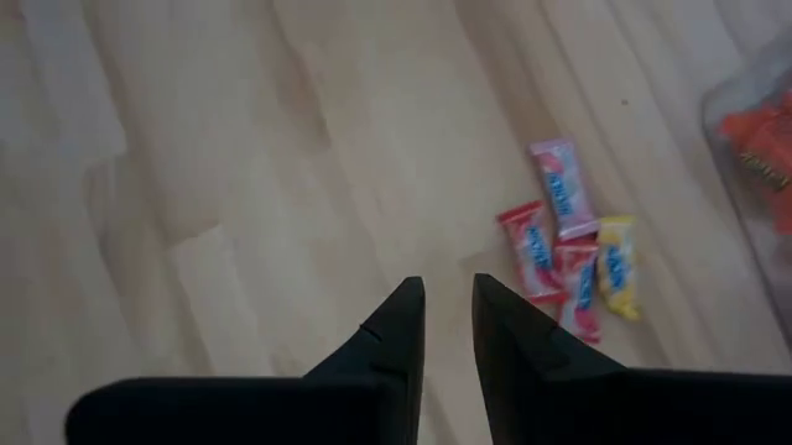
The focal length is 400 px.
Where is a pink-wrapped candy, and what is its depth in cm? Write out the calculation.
Position in the image: (553, 152)
Edges: (550, 141), (580, 236)
Apparent size = sqrt((580 - 550)^2 + (236 - 141)^2) = 100 px
True size: about 6.1 cm
Distance = focal length * true size / apparent size = 400 * 6.1 / 100 = 24.4 cm
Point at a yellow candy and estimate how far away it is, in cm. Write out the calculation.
Position in the image: (616, 251)
Edges: (614, 217), (619, 315)
Apparent size = sqrt((619 - 614)^2 + (315 - 217)^2) = 98 px
True size: about 5.7 cm
Distance = focal length * true size / apparent size = 400 * 5.7 / 98 = 23.3 cm
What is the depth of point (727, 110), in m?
0.240
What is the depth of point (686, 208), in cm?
24.1
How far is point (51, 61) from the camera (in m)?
0.303
